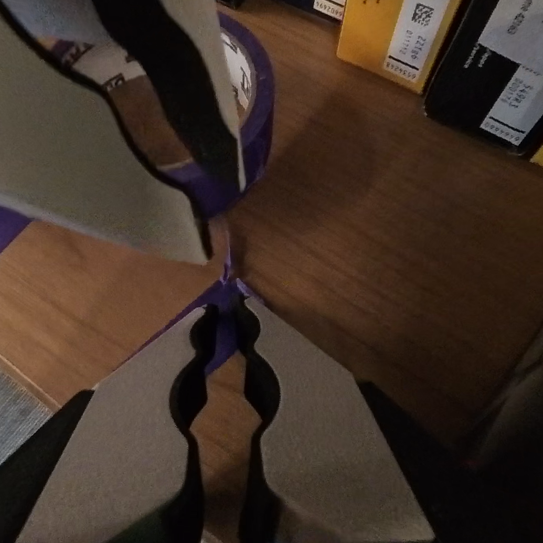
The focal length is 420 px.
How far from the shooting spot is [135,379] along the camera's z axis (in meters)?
0.093

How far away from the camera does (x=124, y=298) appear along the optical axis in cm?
15.7

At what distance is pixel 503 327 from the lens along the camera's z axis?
0.157 metres

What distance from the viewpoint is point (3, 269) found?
6.30 inches

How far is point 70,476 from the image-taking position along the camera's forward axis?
6.6 cm

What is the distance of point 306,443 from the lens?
0.255ft

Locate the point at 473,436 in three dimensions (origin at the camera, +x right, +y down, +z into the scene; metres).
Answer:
(0.060, 0.051, 0.126)

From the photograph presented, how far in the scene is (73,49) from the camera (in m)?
0.193

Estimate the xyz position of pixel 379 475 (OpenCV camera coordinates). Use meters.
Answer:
(0.019, 0.037, 0.072)

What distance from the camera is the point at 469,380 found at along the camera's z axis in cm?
14.7

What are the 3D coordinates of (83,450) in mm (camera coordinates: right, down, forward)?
(-36, 34, 72)

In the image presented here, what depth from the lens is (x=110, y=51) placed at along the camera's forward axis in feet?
0.651
